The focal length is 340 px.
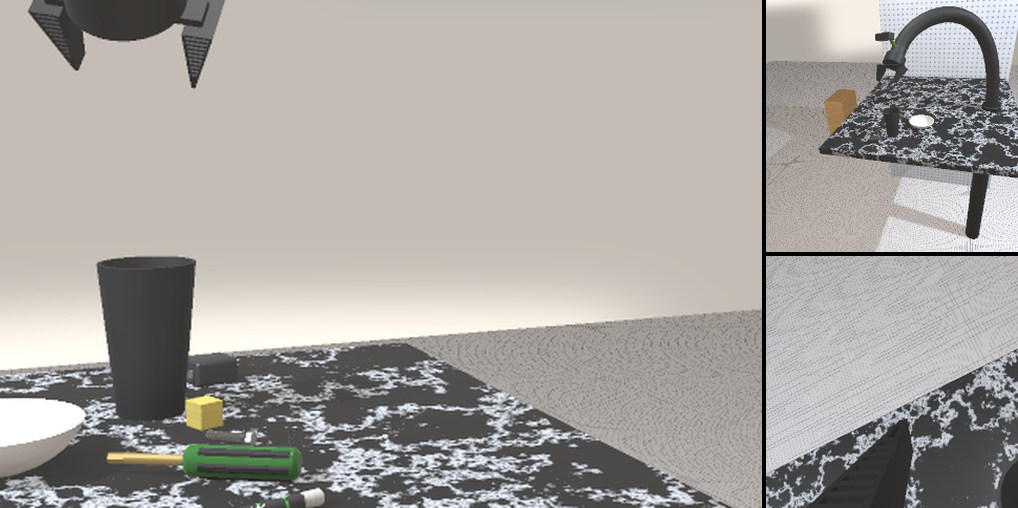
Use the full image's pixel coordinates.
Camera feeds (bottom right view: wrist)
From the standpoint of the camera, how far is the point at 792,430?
1659 millimetres

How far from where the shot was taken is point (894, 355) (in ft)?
5.107

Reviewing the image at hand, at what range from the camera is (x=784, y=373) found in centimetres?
177.0

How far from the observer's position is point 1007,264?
1.450 m
